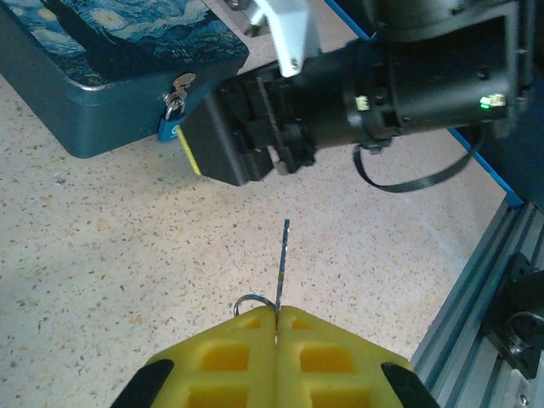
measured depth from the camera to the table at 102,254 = 0.227 meters
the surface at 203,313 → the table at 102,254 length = 0.081 meters
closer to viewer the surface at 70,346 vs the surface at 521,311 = the surface at 70,346
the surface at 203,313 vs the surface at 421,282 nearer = the surface at 203,313
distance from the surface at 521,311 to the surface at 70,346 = 0.462 meters
